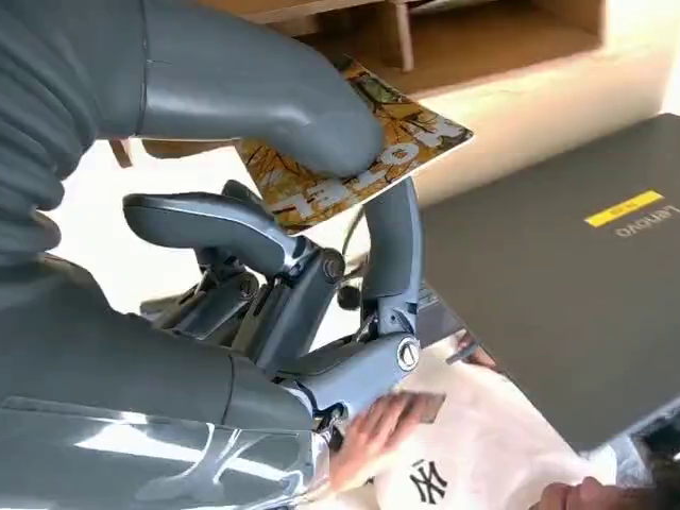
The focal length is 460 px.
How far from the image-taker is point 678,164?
401mm

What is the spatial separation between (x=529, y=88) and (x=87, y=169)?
1.126ft

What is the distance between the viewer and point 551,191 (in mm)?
412

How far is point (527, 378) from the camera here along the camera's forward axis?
0.26 metres

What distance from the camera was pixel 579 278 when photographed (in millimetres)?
317

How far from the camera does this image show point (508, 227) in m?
0.38

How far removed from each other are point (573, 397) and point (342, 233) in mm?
233

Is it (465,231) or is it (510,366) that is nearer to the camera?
(510,366)

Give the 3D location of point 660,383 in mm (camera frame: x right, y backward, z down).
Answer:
(179, -240, 71)

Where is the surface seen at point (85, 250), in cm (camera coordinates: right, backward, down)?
(-17.2, -32.6, -0.3)

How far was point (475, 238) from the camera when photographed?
1.251 feet

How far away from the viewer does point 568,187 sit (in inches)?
16.12

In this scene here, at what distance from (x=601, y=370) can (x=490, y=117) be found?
23.1 cm

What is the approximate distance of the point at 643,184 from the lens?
0.39m

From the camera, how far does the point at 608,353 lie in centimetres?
26.4

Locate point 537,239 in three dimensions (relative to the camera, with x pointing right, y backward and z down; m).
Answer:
(0.161, -0.362, -0.013)

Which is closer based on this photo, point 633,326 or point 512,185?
point 633,326

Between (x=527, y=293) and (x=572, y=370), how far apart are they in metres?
0.07

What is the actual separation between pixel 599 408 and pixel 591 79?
1.036 feet

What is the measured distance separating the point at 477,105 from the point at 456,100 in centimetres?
2.5

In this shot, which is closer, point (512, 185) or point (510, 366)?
point (510, 366)
